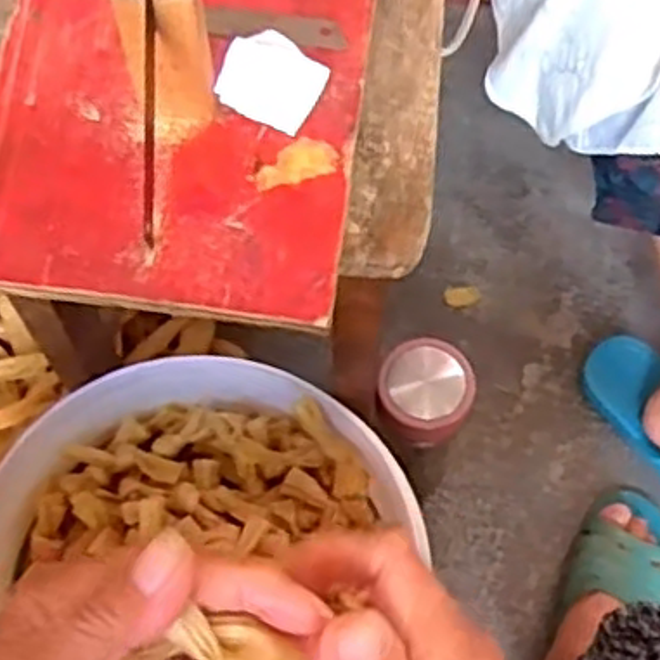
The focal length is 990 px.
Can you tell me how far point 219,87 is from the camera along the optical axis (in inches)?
17.26

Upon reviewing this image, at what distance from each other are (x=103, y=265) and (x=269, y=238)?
7.1cm

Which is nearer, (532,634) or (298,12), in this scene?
(298,12)

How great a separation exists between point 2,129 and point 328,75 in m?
0.148

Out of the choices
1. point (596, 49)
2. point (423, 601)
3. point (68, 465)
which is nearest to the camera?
point (423, 601)

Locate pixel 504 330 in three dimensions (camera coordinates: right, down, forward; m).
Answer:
(0.159, 0.000, 0.895)

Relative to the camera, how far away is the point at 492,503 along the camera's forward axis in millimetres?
833

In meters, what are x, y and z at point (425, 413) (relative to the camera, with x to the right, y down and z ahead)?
(0.066, 0.057, 0.678)

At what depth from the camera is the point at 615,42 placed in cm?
74.0

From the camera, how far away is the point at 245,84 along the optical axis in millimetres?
445

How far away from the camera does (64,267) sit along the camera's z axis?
0.420 m

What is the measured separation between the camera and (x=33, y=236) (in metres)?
0.424

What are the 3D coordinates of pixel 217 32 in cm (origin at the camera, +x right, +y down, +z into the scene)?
(-5.0, -13.3, 45.0)

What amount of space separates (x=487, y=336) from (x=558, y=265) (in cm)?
10.3

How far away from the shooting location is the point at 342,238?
43.7 cm

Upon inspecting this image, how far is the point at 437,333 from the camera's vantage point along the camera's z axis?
0.887 metres

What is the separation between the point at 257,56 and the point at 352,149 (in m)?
0.059

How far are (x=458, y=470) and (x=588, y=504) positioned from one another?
0.372 feet

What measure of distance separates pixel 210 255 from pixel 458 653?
8.22 inches

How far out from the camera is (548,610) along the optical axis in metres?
0.786

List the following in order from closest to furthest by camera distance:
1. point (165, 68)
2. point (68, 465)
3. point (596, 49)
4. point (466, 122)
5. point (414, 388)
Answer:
point (165, 68) → point (68, 465) → point (414, 388) → point (596, 49) → point (466, 122)

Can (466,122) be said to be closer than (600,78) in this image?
No

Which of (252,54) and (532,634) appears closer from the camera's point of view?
(252,54)
